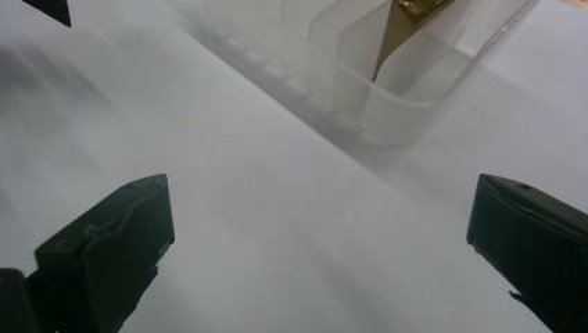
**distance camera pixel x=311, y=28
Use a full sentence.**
In camera coordinates, pixel x=311, y=28 has a depth of 17.9 centimetres.

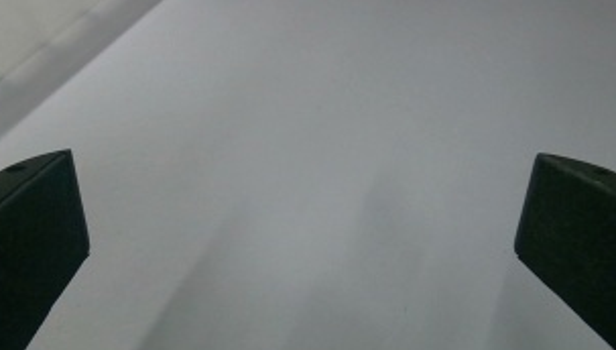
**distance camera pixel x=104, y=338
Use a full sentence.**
In camera coordinates, pixel x=104, y=338 has a depth of 11.8 centimetres.

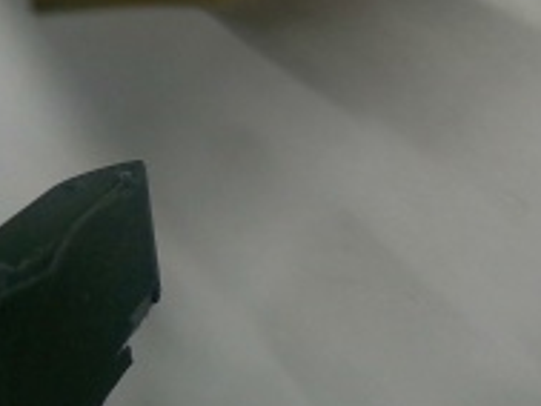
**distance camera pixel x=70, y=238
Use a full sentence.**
In camera coordinates, pixel x=70, y=238 has a depth of 7.5 centimetres.

